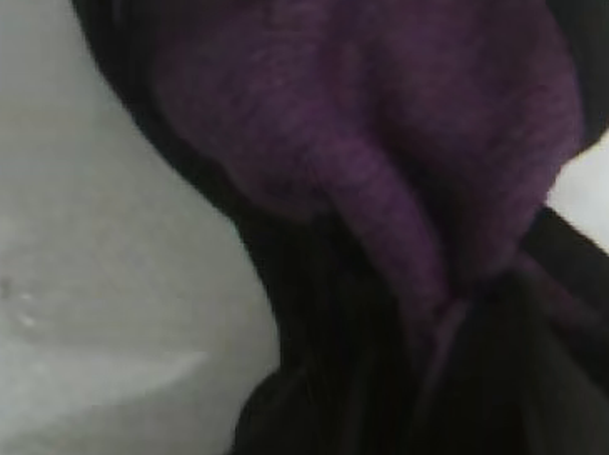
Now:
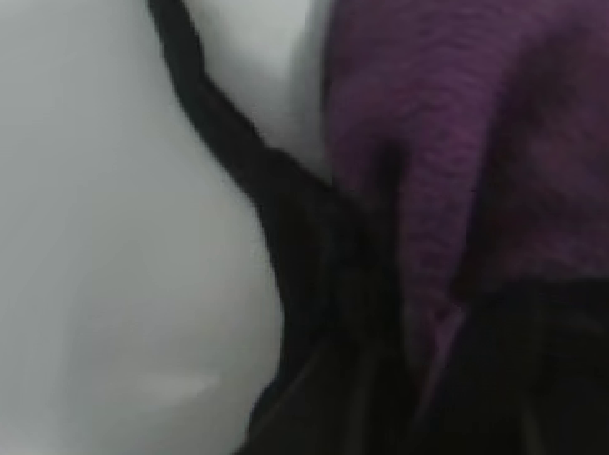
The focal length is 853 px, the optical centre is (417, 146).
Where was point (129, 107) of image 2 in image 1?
out of view
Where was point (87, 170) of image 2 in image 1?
out of view
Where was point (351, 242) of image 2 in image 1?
moved
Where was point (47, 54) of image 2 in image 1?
out of view
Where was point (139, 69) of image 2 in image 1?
out of view
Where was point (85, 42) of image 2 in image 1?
out of view
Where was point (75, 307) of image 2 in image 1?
out of view
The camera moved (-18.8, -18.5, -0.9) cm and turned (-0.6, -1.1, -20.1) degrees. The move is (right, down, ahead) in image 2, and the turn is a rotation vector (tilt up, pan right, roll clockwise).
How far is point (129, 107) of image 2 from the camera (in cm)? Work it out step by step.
Same point in image 1: out of view, so can't triangulate
Estimated depth ≈ 13.5 cm
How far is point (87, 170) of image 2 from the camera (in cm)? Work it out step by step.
Same point in image 1: out of view, so can't triangulate
Estimated depth ≈ 13.6 cm
